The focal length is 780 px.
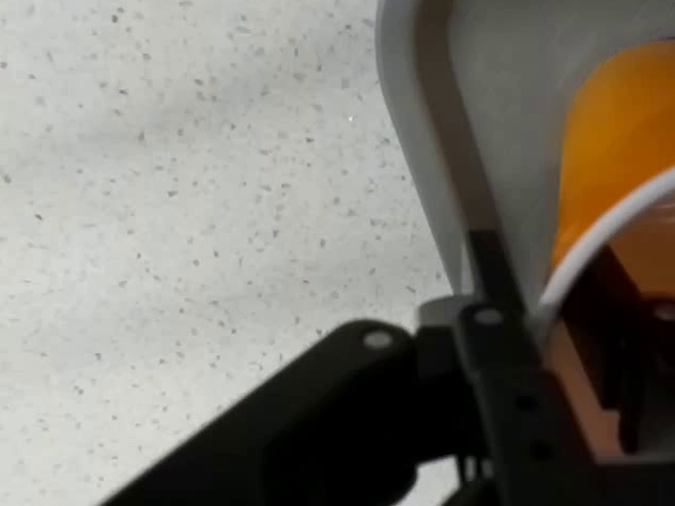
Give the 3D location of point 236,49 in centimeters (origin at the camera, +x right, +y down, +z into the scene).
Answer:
(-3.1, -6.4, 24.6)

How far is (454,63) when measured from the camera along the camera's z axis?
0.753 ft

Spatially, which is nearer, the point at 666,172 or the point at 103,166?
the point at 666,172

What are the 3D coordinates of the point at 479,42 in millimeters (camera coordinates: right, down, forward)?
(42, -62, 227)

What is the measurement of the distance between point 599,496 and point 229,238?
210mm

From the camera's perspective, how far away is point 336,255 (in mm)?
275

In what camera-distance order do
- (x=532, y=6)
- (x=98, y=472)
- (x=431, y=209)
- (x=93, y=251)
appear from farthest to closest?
(x=98, y=472)
(x=93, y=251)
(x=431, y=209)
(x=532, y=6)

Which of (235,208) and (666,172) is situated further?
(235,208)

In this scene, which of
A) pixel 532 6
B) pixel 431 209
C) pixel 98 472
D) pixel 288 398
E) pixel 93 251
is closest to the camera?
pixel 288 398

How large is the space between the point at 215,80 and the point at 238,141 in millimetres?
21

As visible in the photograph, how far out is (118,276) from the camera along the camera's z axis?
0.294m

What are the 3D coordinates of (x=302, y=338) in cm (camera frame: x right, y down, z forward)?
(-1.3, 3.2, 29.5)

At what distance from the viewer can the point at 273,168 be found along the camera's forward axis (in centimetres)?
26.3

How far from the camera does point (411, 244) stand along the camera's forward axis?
0.269 meters

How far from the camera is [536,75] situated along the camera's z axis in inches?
9.08

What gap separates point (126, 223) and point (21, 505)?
0.516ft

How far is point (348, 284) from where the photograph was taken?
28.0cm

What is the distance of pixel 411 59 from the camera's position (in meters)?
0.230

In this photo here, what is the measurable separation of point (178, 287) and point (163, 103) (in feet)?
0.230

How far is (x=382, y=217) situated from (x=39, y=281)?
132 millimetres

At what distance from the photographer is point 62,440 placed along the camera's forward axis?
33.9 cm

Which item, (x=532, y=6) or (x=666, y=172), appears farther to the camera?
(x=532, y=6)

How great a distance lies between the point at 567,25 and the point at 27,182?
0.189m
